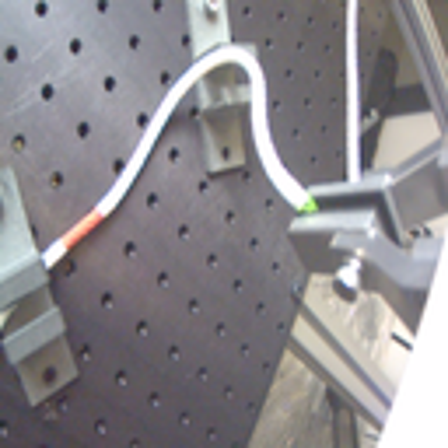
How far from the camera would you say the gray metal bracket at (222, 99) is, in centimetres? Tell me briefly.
I'd estimate 20.0cm.
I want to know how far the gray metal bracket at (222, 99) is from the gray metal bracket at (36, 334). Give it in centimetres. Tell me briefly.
The distance is about 13.2cm.
